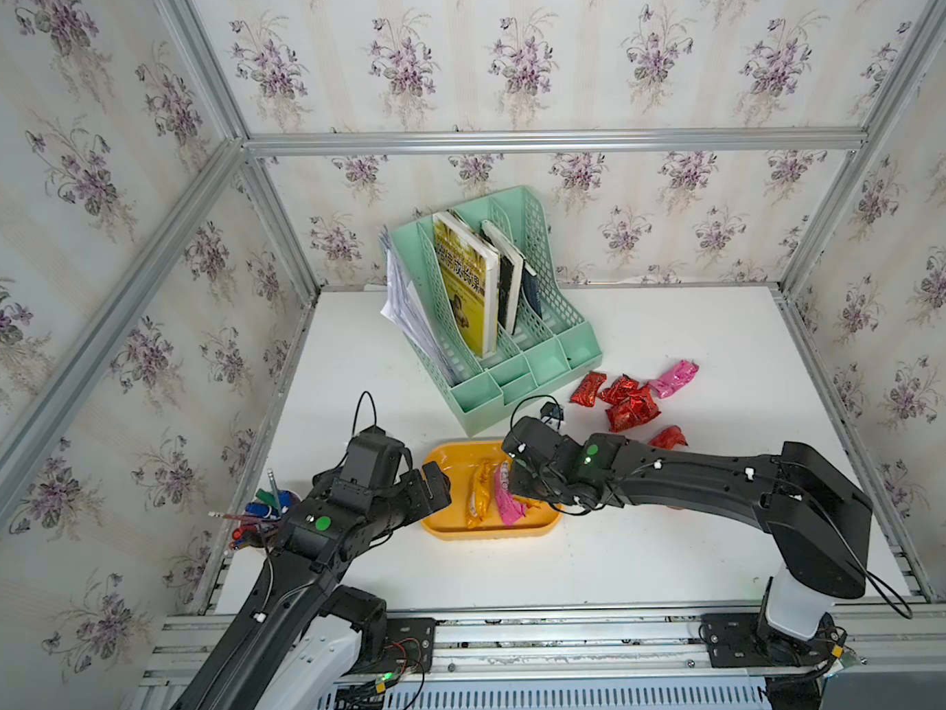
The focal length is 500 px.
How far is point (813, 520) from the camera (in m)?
0.447
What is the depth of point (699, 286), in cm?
127.2
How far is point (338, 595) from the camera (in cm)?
66.3
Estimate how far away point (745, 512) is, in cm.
48.1
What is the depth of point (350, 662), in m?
0.621
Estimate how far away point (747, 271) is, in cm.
127.6
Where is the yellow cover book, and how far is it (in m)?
(471, 266), 0.946 m
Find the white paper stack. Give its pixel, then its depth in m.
(400, 305), 0.796 m
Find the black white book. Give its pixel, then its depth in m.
(510, 261), 0.982 m
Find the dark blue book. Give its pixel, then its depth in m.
(532, 293), 1.058 m
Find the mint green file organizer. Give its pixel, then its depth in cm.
(486, 278), 93.1 cm
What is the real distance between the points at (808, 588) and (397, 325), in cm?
63.3
